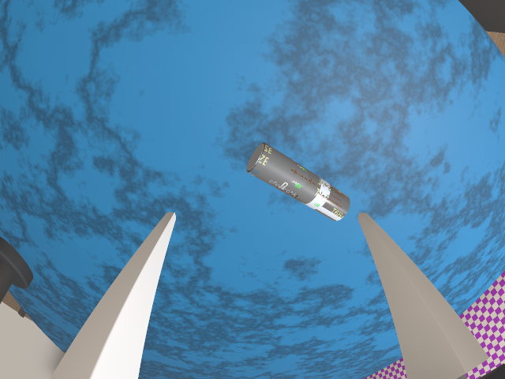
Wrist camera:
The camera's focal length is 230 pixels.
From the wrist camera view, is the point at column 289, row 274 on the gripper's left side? No
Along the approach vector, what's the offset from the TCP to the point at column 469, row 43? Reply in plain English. In the pointing direction, the distance still to close between the jaws and the point at column 469, row 43 is 0.024 meters.
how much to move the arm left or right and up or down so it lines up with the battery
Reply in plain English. The gripper is lined up with the battery once it moves 0.014 meters right and 0.021 meters up.
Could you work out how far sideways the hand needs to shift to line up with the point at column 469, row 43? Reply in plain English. Measured left/right from the fingertips, the point at column 469, row 43 sits 0.141 meters right.
